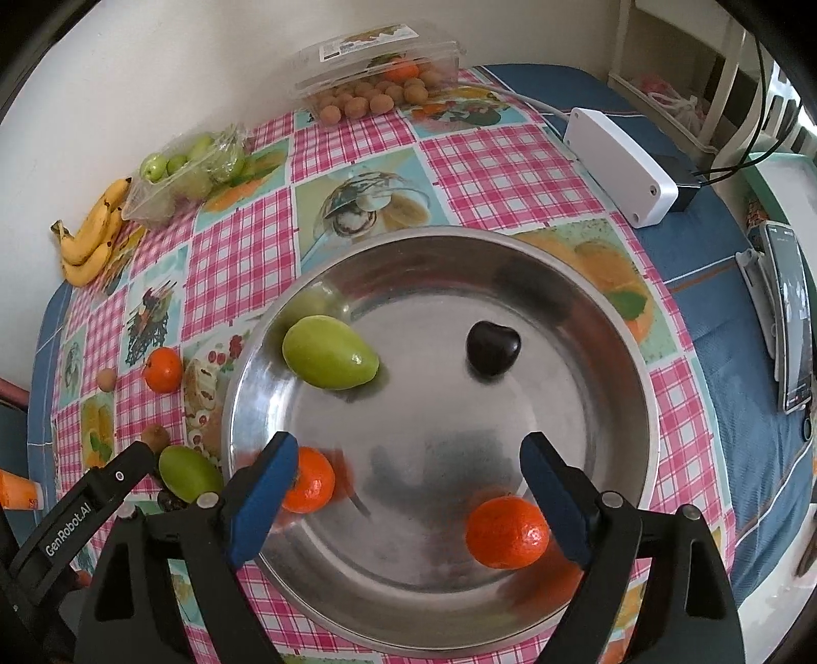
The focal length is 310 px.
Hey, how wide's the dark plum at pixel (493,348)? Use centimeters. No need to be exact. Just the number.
3
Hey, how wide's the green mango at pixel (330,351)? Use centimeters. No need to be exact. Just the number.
5
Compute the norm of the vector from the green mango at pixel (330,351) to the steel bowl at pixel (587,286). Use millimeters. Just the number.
144
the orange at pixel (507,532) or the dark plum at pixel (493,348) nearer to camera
orange
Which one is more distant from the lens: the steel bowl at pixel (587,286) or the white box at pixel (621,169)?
white box
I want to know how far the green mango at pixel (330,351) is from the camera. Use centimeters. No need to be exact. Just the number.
16
